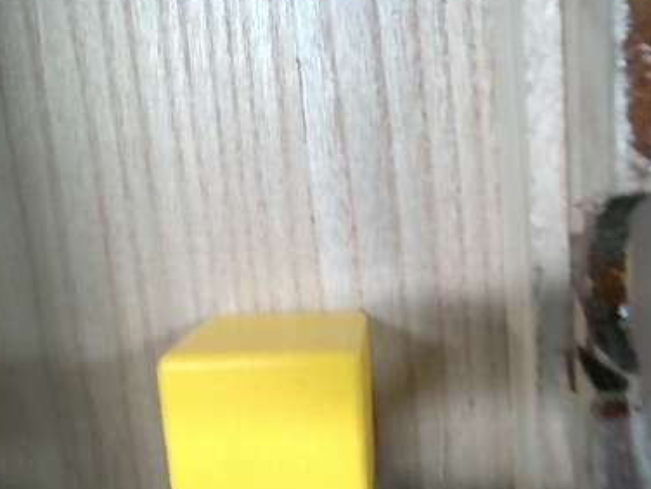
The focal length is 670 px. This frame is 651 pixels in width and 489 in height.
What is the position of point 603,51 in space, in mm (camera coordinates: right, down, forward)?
(53, -37, 130)

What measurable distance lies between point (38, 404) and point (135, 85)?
107 mm

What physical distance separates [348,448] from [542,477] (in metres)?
0.05

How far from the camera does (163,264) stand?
0.684 ft

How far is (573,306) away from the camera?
154 mm

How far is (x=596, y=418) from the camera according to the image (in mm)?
137

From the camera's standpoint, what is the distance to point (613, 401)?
0.443ft

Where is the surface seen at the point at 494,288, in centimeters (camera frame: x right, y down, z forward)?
(5.1, 1.3, 20.0)

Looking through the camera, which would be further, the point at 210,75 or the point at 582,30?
the point at 210,75

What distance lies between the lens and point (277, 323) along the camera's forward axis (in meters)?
0.19

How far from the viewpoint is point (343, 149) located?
201mm

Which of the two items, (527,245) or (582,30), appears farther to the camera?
(527,245)

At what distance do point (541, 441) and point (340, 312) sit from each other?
6.9cm

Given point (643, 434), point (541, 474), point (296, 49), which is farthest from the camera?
point (296, 49)

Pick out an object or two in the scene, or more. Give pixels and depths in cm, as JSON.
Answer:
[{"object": "pulled-out drawer", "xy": [305, 151], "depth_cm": 20.2}]

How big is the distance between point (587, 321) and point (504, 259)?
0.05 meters

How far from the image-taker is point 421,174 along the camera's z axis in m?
0.20

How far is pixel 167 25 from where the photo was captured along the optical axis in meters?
0.20
